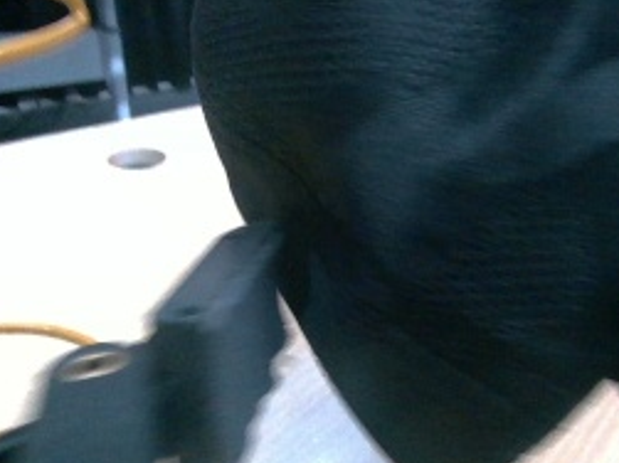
Prompt: How do the desk at [16, 242] and the surface at [8, 89] compare, which is closer to the camera?
Response: That would be the desk at [16, 242].

Prompt: Find the real distance, not the image one, between the desk at [16, 242] and the hat at [484, 217].
Response: Best guess: 0.382 m.

Prompt: How much distance separates the camera from the hat at [484, 217]?
Response: 0.079 m, roughly.

